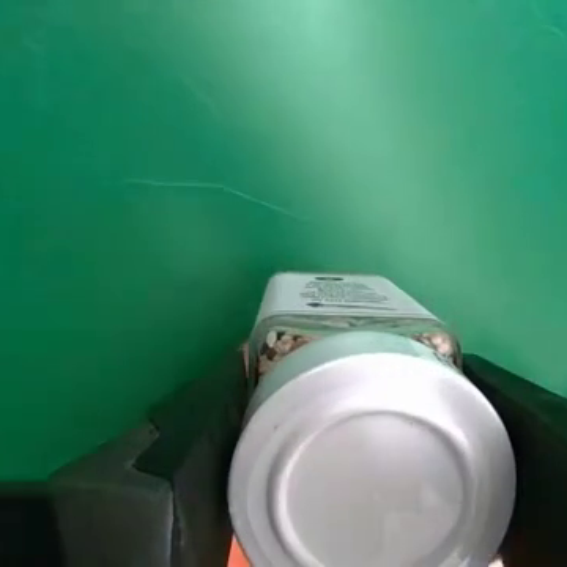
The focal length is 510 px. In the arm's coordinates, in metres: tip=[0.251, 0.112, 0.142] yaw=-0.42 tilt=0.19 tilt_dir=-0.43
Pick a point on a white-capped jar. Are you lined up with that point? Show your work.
White-capped jar: pixel (366, 457)
Where the gripper would land: (356, 373)
Offset right in the picture ≈ -0.009 m
Offset up in the picture ≈ 0.007 m (measured parallel to the ground, though from here the point appears below the landing spot)
Picture right, in the arm's axes = (cos(yaw), sin(yaw)) = (cos(-0.42), sin(-0.42)) = (0.913, -0.408)
Picture up, in the arm's axes = (-sin(yaw), cos(yaw)) = (0.408, 0.913)
Move = offset right · picture right + offset up · picture up = -0.009 · (0.913, -0.408) + 0.007 · (0.408, 0.913) = (-0.005, 0.010) m
Goal = tip + move = (0.251, 0.112) + (-0.005, 0.010) = (0.246, 0.122) m
Distance to move = √((-0.005)² + 0.010²) = 0.011 m
Lined up (within 0.02 m)? 0.011 < 0.02, so yes
